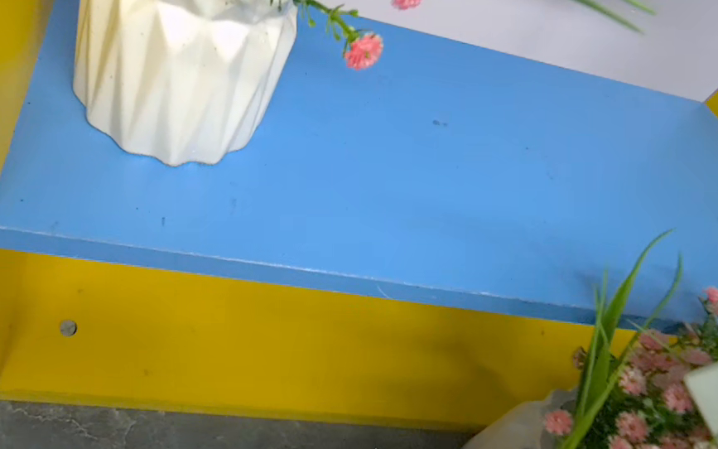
distance camera the surface at (516,285)
In meters, please.
0.280 m

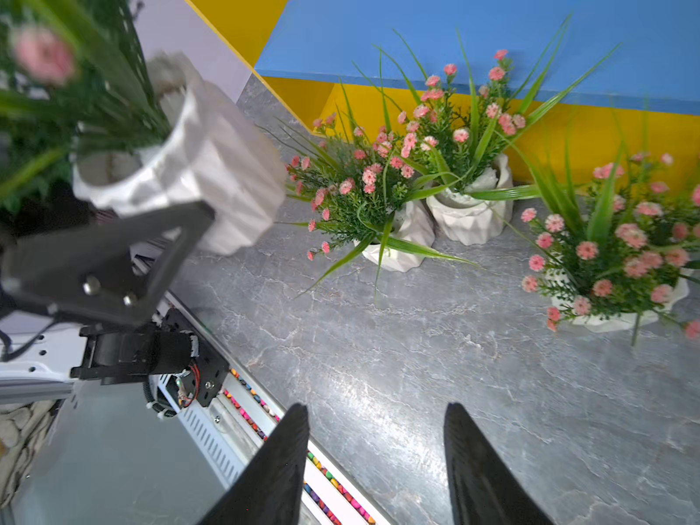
distance camera the surface at (457,58)
In meters, please.
0.244 m

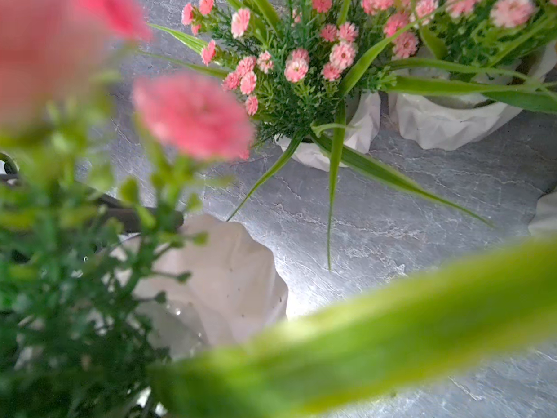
distance camera the surface at (500,55)
In meters, please.
0.140 m

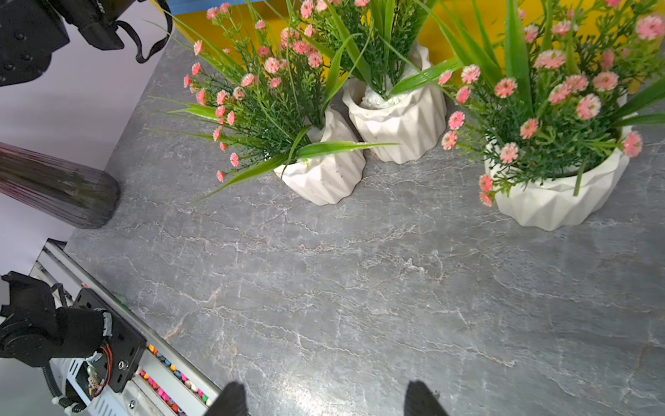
distance camera the surface at (574,230)
In meters, please.
0.271 m

